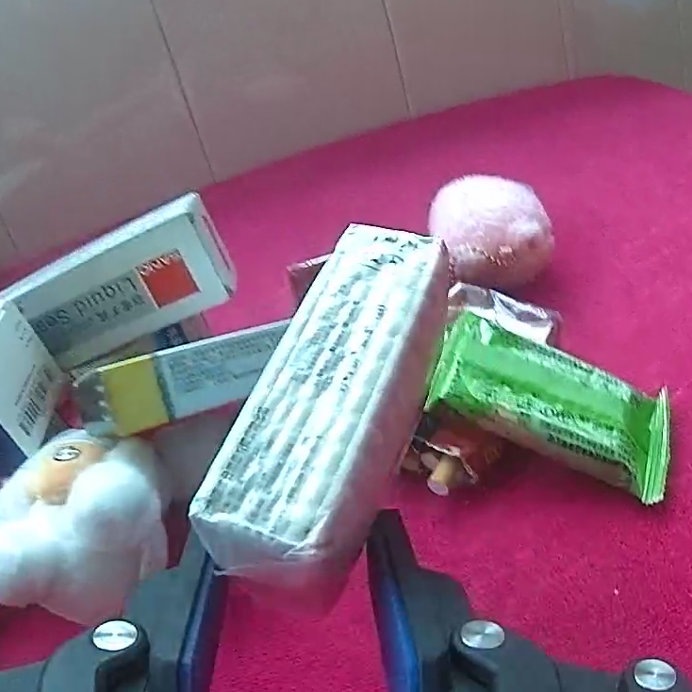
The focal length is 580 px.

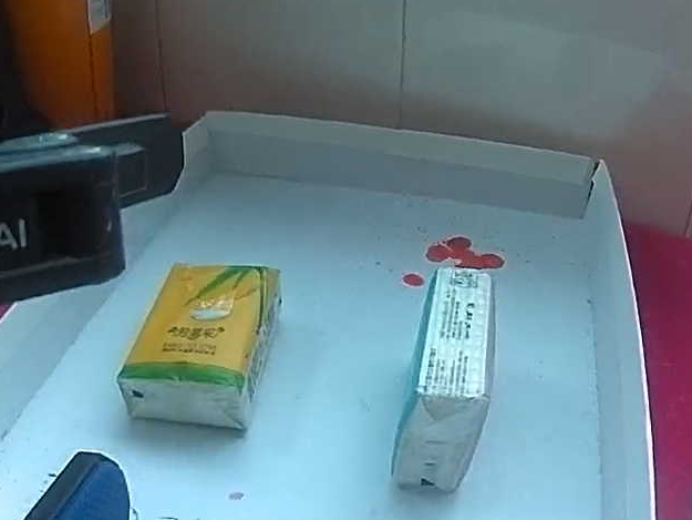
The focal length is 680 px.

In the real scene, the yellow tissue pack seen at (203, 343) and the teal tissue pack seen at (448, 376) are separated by 0.101 metres, point to point.
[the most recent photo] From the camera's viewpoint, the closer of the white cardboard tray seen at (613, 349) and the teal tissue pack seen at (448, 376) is the teal tissue pack.
